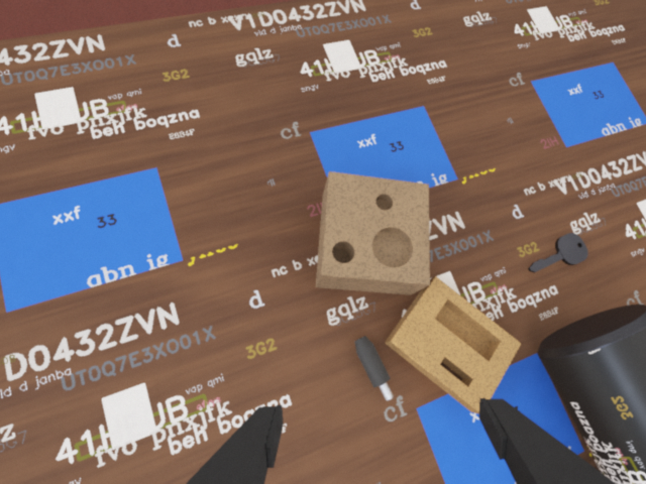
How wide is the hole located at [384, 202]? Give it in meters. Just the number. 0.011
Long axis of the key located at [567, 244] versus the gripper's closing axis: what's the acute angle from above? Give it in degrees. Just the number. 23
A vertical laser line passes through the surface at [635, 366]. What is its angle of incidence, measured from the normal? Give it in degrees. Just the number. 24
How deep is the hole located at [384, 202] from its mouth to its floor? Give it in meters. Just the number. 0.008
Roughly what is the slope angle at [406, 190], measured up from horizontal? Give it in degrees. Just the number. 0
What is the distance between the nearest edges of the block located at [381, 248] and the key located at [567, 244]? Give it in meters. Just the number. 0.091
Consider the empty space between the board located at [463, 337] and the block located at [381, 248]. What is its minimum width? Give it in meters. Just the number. 0.004
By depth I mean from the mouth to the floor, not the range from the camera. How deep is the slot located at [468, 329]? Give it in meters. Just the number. 0.012
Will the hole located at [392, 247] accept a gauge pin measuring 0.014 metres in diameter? yep
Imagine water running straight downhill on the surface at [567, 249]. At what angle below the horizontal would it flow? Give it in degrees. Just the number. 0
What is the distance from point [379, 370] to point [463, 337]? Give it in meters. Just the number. 0.066
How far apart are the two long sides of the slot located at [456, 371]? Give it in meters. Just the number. 0.006
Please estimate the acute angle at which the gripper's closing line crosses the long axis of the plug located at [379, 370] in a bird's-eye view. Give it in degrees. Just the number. 64
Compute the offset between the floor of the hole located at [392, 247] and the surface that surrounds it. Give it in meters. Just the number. 0.007
